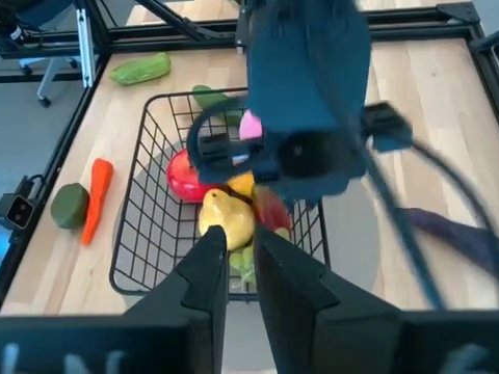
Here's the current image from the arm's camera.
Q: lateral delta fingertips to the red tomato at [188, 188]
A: I'd say 4.0 centimeters to the left.
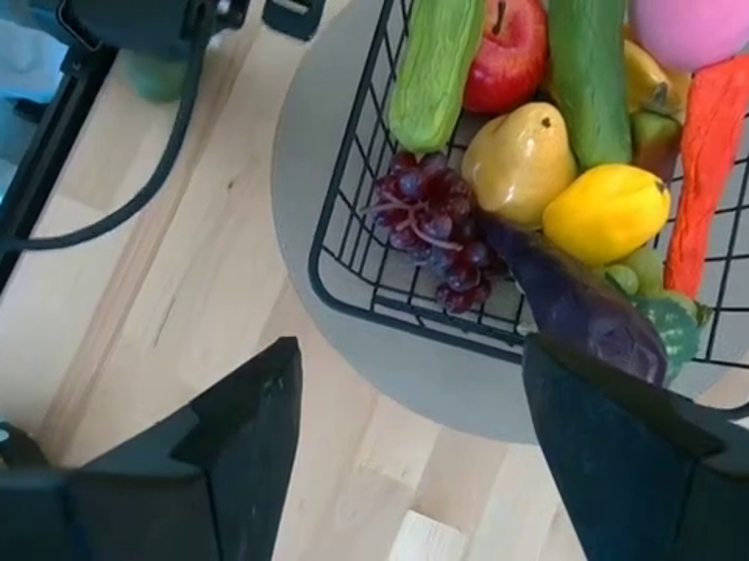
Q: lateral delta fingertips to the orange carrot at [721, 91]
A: I'd say 19.1 centimeters to the right.
